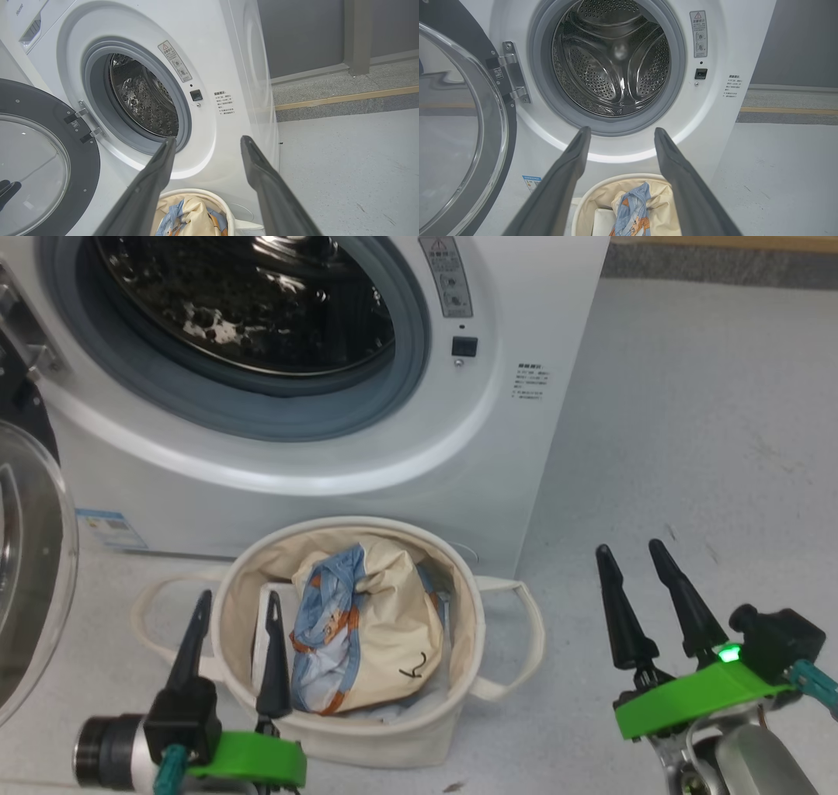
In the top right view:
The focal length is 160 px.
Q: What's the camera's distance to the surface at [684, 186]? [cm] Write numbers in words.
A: Seven centimetres.
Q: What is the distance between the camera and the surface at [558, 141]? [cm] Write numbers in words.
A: Forty-six centimetres.
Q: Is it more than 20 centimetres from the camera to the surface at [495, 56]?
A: Yes.
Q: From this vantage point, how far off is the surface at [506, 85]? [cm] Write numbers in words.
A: Thirty-three centimetres.
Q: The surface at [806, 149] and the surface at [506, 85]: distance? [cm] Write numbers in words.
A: One hundred thirty-eight centimetres.
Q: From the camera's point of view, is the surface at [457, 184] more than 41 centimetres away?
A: No.
